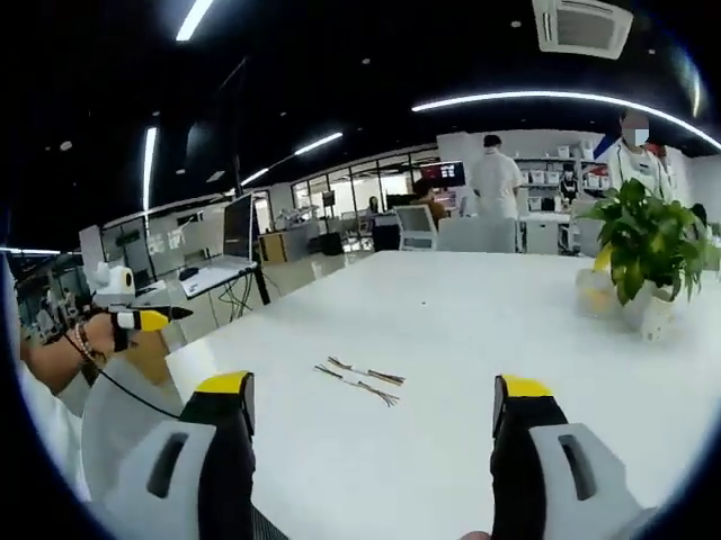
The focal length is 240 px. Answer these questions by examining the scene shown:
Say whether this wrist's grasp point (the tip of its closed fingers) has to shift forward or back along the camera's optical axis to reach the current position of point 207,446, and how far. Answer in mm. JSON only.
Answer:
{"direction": "back", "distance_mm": 80}

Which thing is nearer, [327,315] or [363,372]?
[363,372]

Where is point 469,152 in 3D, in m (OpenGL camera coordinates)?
(2.379, 2.915, -4.796)

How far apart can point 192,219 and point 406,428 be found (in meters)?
6.360

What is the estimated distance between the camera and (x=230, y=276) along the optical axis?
0.662 meters

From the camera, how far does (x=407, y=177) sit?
18.595 ft

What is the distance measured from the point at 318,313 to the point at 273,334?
0.148 m

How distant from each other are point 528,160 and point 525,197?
2.574 m

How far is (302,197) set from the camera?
570.0 cm

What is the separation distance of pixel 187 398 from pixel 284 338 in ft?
0.940

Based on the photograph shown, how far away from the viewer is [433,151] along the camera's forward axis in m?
5.385

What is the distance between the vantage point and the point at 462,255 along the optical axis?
1.046 m

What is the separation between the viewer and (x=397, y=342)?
47.3 cm

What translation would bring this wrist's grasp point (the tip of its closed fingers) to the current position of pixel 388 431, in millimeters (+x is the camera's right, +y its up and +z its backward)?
(13, -153, -137)

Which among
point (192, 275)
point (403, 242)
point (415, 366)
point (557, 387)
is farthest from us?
point (403, 242)

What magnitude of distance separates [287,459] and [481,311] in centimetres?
51.4

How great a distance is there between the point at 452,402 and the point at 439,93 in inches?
171.97

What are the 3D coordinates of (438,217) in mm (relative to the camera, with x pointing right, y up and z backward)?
(702, 575, -2300)

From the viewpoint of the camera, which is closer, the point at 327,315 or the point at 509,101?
the point at 327,315

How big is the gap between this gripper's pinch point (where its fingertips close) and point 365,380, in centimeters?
27.5

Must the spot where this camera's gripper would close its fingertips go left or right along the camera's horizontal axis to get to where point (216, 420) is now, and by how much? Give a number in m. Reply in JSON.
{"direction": "left", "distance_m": 0.069}

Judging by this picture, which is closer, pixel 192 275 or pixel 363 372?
pixel 363 372

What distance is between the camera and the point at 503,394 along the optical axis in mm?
81

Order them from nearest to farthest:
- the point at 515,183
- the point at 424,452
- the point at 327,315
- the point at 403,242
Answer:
the point at 424,452, the point at 327,315, the point at 515,183, the point at 403,242

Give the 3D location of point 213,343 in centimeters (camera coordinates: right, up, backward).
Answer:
(-42.9, -19.1, -53.2)

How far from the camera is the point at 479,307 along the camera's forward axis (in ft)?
1.822

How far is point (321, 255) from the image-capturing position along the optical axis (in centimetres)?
535.7
